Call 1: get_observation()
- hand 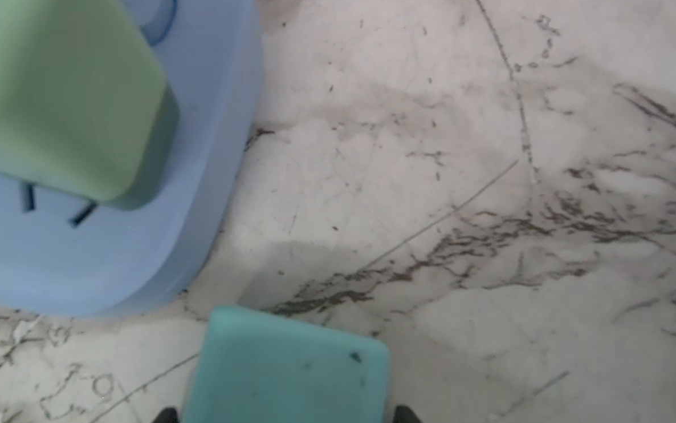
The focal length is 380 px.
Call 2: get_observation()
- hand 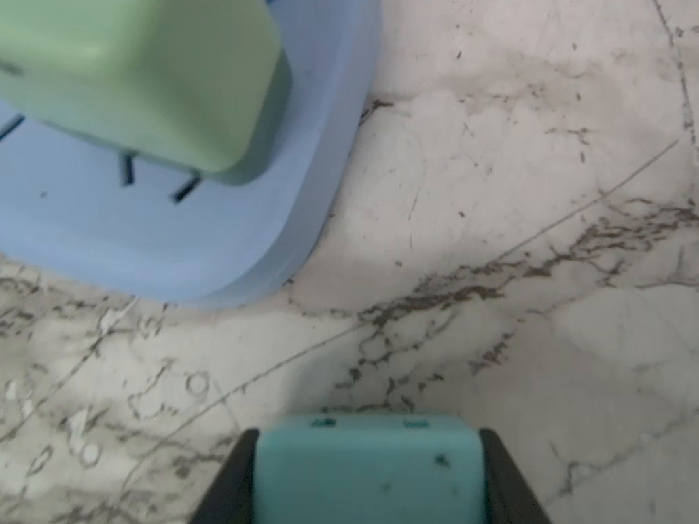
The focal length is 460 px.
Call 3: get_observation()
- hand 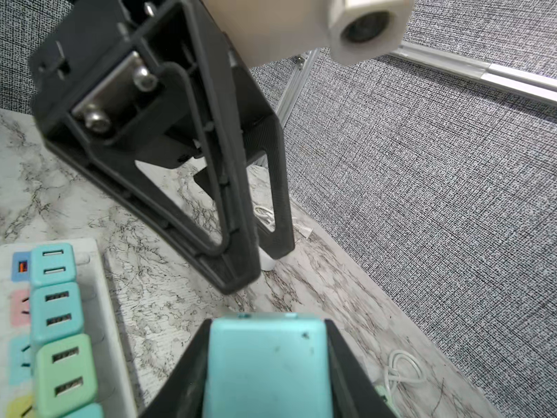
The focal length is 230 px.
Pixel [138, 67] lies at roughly 6.9 cm from the camera.
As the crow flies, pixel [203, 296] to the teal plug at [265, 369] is 26.9 cm.
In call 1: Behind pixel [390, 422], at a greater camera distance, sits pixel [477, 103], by 2.1 cm.
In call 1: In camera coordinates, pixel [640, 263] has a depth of 11.6 cm.
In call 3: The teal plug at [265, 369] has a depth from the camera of 7.5 cm.
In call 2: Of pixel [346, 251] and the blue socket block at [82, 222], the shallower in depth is the blue socket block at [82, 222].
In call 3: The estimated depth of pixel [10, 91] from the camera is 44.5 cm.
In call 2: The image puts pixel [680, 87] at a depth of 10.7 cm.
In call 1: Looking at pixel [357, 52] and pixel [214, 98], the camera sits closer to pixel [214, 98].
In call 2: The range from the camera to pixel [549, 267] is 10.7 cm.
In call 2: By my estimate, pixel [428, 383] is 10.9 cm from the camera.
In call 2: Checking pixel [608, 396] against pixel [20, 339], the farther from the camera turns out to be pixel [20, 339].
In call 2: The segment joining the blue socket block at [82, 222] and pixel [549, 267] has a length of 10.1 cm.
